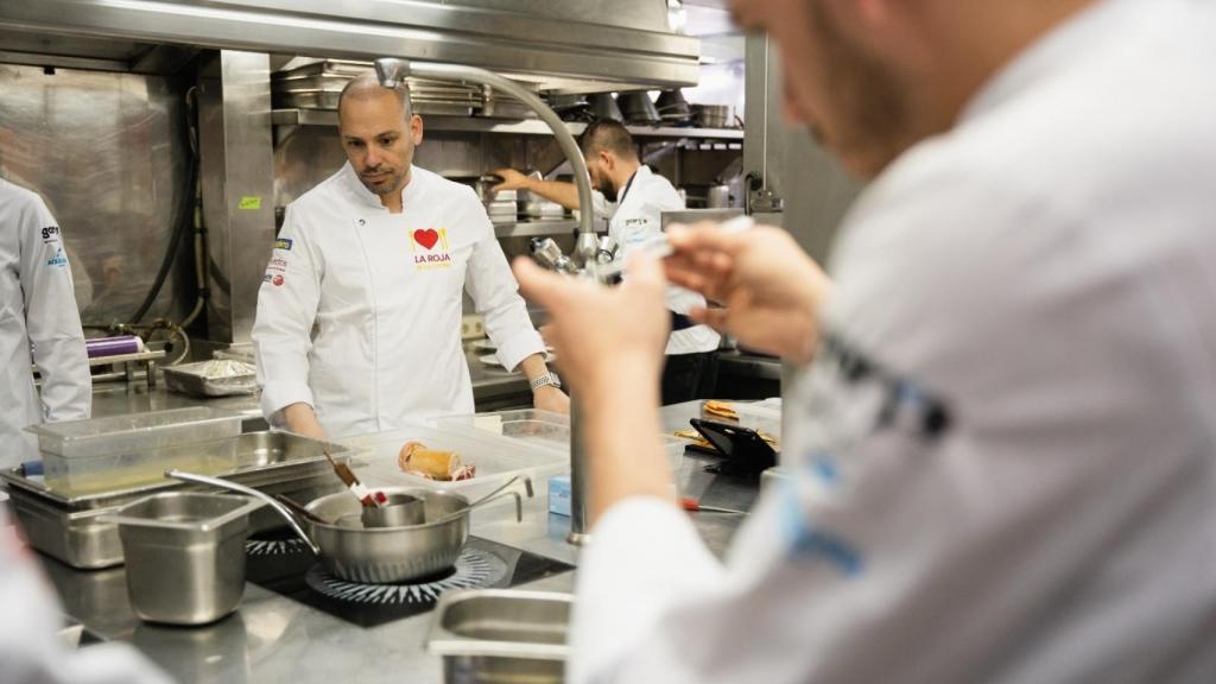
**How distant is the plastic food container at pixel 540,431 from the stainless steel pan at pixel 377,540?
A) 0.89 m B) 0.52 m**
A) 0.89 m

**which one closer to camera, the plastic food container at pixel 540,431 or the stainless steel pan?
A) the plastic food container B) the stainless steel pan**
B) the stainless steel pan

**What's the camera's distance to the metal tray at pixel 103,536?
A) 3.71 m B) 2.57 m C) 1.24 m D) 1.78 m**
B) 2.57 m

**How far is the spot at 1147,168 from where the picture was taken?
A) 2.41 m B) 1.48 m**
B) 1.48 m

